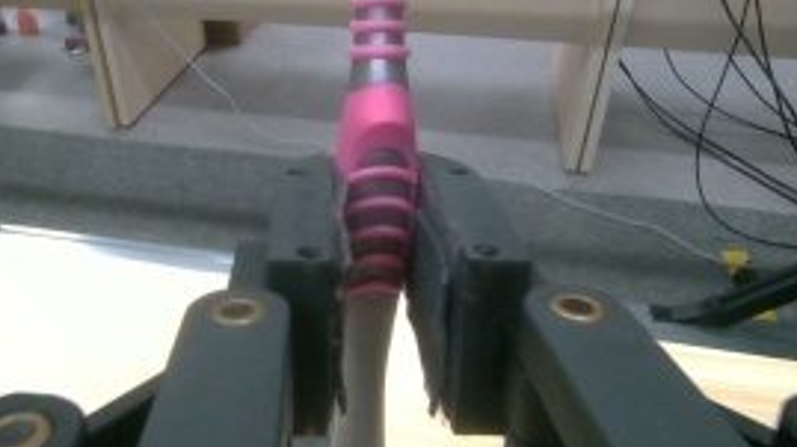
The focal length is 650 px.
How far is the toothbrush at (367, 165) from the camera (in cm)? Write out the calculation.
Real size ≈ 1.3 cm
Opposite edges: (335, 164), (415, 167)
Apparent size = √((415 − 335)² + (167 − 164)²) = 80 px
Distance from the camera = focal length × real size / apparent size = 650 × 1.3 / 80 = 10.6 cm
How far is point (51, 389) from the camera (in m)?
0.297
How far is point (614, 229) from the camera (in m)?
1.399
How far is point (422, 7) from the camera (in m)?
1.412
